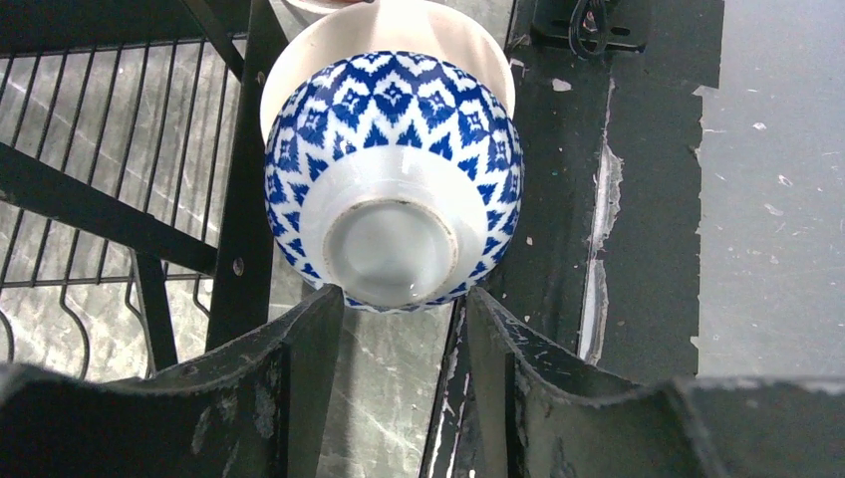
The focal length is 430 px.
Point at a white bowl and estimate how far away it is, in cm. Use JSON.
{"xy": [403, 25], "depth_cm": 21.4}
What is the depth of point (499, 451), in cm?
8.5
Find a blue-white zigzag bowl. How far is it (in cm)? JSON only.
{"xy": [395, 163], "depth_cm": 14.2}
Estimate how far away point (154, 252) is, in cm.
14.0
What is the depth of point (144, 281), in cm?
14.0
